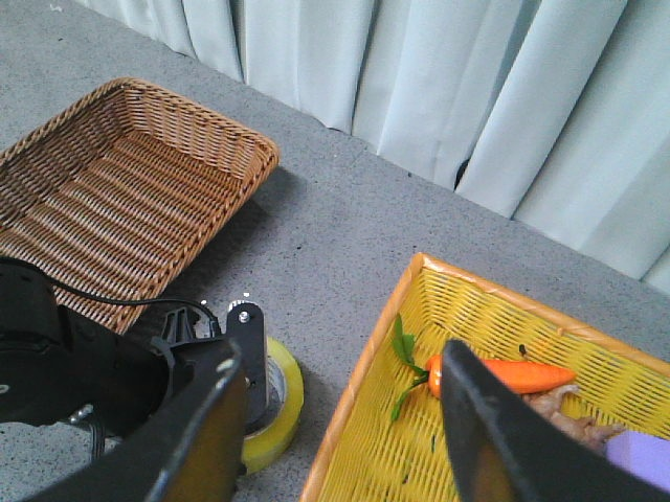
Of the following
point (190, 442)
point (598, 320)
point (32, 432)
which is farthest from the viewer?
point (598, 320)

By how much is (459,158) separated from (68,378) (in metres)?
0.475

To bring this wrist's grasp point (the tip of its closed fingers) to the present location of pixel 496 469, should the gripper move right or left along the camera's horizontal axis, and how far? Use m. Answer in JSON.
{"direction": "right", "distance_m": 0.023}

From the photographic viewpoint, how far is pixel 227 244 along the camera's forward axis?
57.0 centimetres

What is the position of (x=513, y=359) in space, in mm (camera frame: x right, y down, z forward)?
(171, 117, 505)

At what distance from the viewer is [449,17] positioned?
1.597ft

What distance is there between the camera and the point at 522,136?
1.778 ft

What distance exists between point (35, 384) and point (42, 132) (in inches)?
15.97

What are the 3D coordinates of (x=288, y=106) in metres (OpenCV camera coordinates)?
(-0.071, -0.189, 0.722)

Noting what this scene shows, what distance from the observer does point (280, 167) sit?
650mm

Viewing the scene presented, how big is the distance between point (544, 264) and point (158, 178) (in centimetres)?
46.2

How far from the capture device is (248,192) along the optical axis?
20.87 inches

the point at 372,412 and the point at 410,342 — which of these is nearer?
the point at 372,412

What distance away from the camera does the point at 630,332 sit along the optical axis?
1.826ft

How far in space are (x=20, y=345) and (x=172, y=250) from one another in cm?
32.0

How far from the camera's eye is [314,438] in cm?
45.5

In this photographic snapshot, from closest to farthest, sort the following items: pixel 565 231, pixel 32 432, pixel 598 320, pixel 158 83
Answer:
pixel 32 432 < pixel 598 320 < pixel 565 231 < pixel 158 83

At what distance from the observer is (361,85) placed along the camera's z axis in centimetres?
64.2

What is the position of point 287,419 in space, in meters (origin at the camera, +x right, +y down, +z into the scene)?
(-0.042, 0.147, 0.422)

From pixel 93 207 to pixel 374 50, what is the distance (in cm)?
36.3

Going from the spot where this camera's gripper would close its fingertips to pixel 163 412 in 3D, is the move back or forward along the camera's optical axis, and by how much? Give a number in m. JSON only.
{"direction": "back", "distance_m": 0.033}

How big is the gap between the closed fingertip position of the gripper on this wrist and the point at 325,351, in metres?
0.397

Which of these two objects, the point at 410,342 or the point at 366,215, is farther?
the point at 366,215

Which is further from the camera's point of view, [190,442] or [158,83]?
[158,83]

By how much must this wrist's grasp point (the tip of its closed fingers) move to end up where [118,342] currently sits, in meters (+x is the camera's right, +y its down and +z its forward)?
(-0.125, 0.026, 0.174)

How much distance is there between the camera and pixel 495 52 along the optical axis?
49.6 cm

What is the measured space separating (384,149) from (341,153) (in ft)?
0.189
